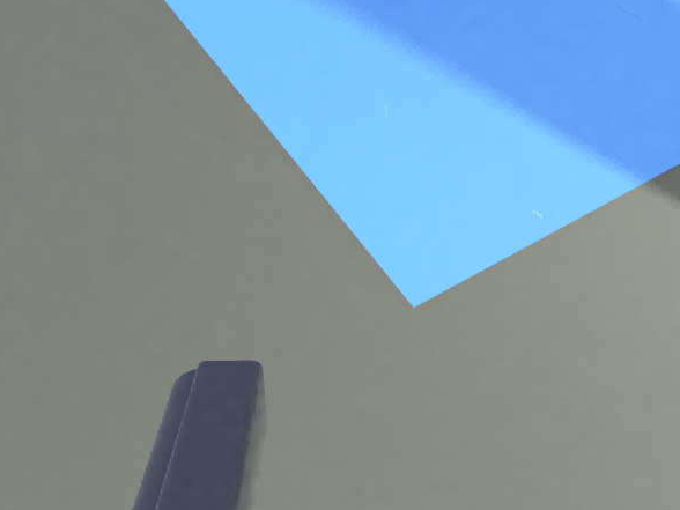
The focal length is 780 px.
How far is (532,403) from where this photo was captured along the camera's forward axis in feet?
1.408

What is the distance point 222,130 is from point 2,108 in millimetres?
109

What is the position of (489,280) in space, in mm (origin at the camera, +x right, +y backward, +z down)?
(76, -394, 13)

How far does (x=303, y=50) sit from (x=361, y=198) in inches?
2.99

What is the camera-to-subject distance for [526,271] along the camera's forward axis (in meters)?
0.388

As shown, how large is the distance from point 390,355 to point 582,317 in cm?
10.3

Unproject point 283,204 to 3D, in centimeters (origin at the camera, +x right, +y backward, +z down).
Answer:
(-2.8, -38.8, -2.5)

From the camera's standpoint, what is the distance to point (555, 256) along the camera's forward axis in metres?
0.382

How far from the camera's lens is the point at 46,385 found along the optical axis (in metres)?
0.472

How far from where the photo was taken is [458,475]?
464 mm

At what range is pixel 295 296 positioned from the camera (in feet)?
1.362

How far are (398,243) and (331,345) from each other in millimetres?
76

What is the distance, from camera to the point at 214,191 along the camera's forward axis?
1.279 feet

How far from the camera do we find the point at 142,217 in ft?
1.323

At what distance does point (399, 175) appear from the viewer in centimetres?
37.0

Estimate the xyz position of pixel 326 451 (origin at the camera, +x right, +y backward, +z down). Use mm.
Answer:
(-8, -468, 118)
